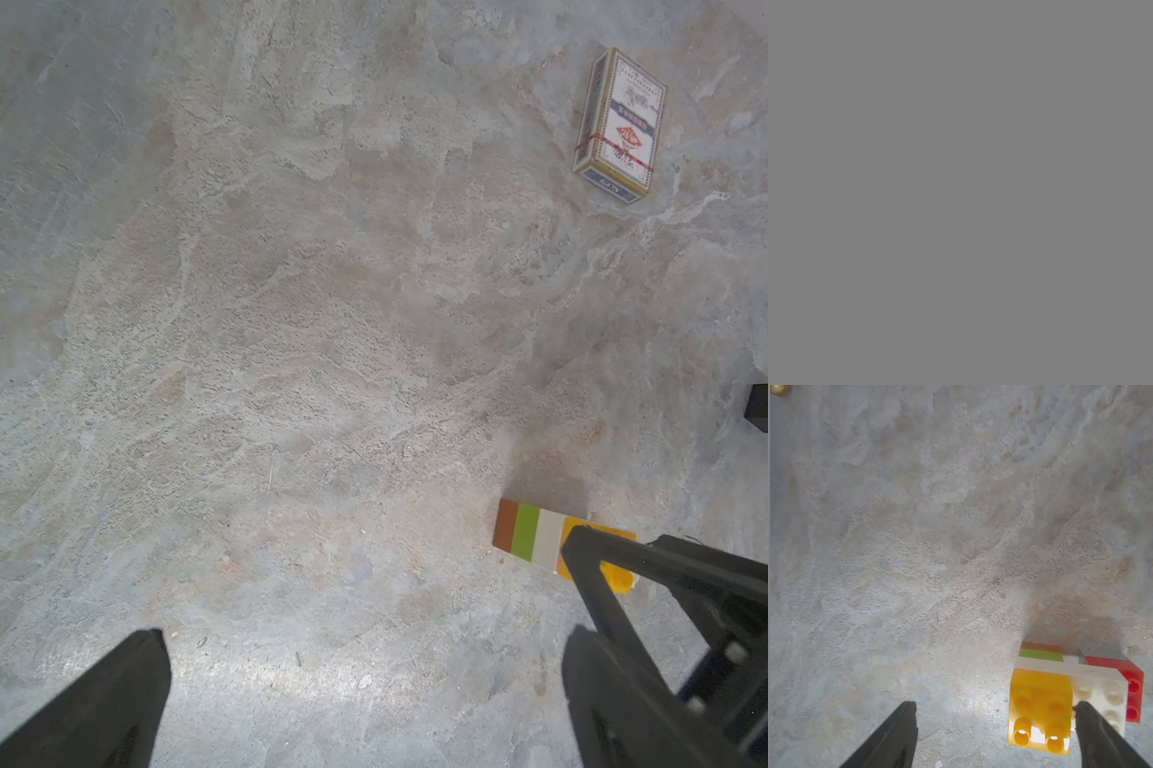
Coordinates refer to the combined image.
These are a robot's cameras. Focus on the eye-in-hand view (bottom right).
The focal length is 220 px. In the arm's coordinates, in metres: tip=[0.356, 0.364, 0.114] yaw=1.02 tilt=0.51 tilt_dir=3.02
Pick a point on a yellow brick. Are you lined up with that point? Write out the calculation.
Yellow brick: at (1038, 703)
Where the gripper would land: (1006, 683)
Gap right in the image ~ 0.018 m
Gap up in the image ~ -0.008 m
Image right, in the arm's axes = (cos(yaw), sin(yaw)) = (cos(1.02), sin(1.02)) = (0.523, 0.852)
Image up, in the arm's axes = (-sin(yaw), cos(yaw)) = (-0.852, 0.523)
Move = gap right * image right + gap up * image up = 0.018 * (0.523, 0.852) + (-0.008) * (-0.852, 0.523) = (0.016, 0.011) m
Target = tip + move = (0.356, 0.364) + (0.016, 0.011) = (0.372, 0.375) m
Length of the move = sqrt(0.016**2 + 0.011**2) = 0.019 m
Lined up (within 0.02 m)? 0.019 < 0.02, so yes
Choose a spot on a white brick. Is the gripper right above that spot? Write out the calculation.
White brick: at (1104, 690)
Where the gripper would land: (1006, 683)
Gap right in the image ~ 0.053 m
Gap up in the image ~ -0.003 m
Image right, in the arm's axes = (cos(yaw), sin(yaw)) = (cos(1.02), sin(1.02)) = (0.523, 0.852)
Image up, in the arm's axes = (-sin(yaw), cos(yaw)) = (-0.852, 0.523)
Move = gap right * image right + gap up * image up = 0.053 * (0.523, 0.852) + (-0.003) * (-0.852, 0.523) = (0.030, 0.044) m
Target = tip + move = (0.356, 0.364) + (0.030, 0.044) = (0.386, 0.408) m
Length of the move = sqrt(0.030**2 + 0.044**2) = 0.053 m
Lined up (within 0.02 m)? 0.053 >= 0.02, so no
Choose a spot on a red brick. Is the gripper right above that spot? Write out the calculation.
Red brick: at (1133, 683)
Where the gripper would land: (1006, 683)
Gap right in the image ~ 0.076 m
Gap up in the image ~ -0.005 m
Image right, in the arm's axes = (cos(yaw), sin(yaw)) = (cos(1.02), sin(1.02)) = (0.523, 0.852)
Image up, in the arm's axes = (-sin(yaw), cos(yaw)) = (-0.852, 0.523)
Move = gap right * image right + gap up * image up = 0.076 * (0.523, 0.852) + (-0.005) * (-0.852, 0.523) = (0.044, 0.062) m
Target = tip + move = (0.356, 0.364) + (0.044, 0.062) = (0.400, 0.426) m
Length of the move = sqrt(0.044**2 + 0.062**2) = 0.076 m
Lined up (within 0.02 m)? 0.076 >= 0.02, so no
